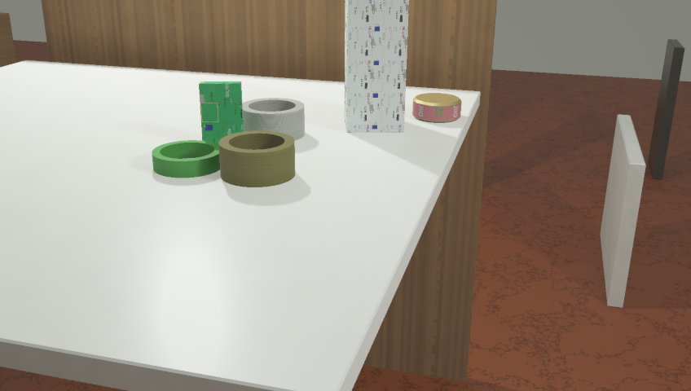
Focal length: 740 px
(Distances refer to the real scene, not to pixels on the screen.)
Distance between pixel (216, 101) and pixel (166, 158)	5.8in
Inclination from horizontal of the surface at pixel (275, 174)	90 degrees
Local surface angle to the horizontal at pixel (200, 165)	90 degrees
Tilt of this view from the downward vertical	69 degrees
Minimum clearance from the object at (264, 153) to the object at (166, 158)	0.3in
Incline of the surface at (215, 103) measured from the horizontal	90 degrees
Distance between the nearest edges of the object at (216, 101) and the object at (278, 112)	0.7in
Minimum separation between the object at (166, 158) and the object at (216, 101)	1.7in
